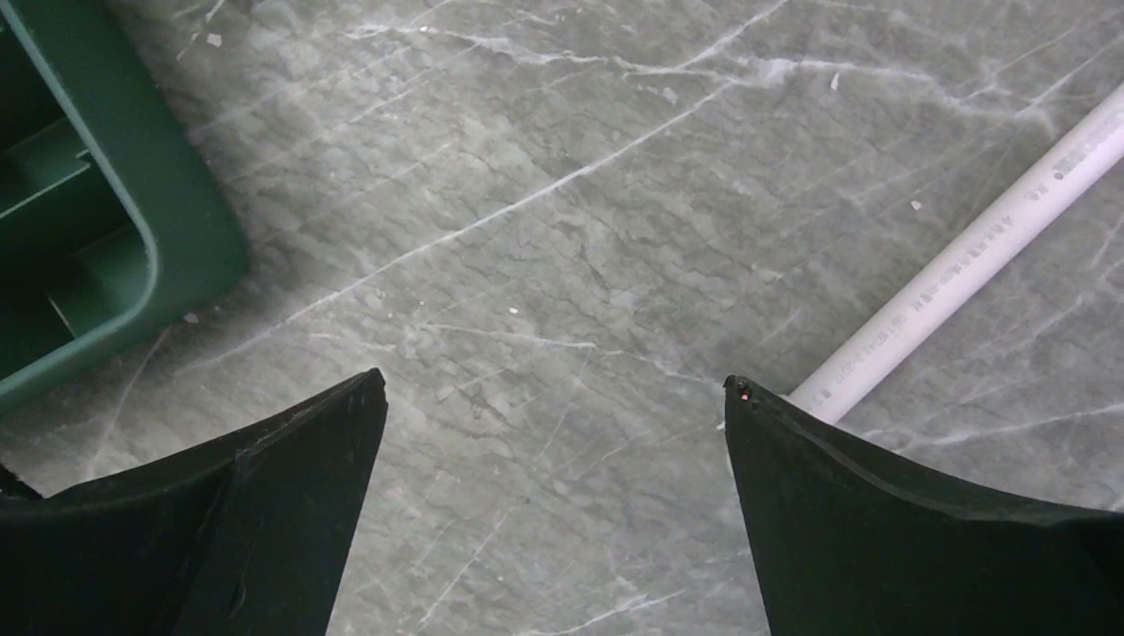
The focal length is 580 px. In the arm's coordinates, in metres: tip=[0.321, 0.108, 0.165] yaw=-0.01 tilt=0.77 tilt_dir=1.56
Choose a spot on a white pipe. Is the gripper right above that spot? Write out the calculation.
White pipe: at (1079, 159)
Spot straight below the gripper: (562, 320)
Offset right in the picture ~ 0.252 m
Offset up in the picture ~ 0.081 m
Picture right, in the arm's axes = (cos(yaw), sin(yaw)) = (cos(-0.01), sin(-0.01)) = (1.000, -0.010)
Picture up, in the arm's axes = (-sin(yaw), cos(yaw)) = (0.010, 1.000)
Move = offset right * picture right + offset up * picture up = 0.252 * (1.000, -0.010) + 0.081 * (0.010, 1.000) = (0.253, 0.078) m
Goal = tip + move = (0.321, 0.108) + (0.253, 0.078) = (0.574, 0.186) m
Distance to move = sqrt(0.253**2 + 0.078**2) = 0.265 m
Lined up (within 0.02 m)? 0.265 >= 0.02, so no
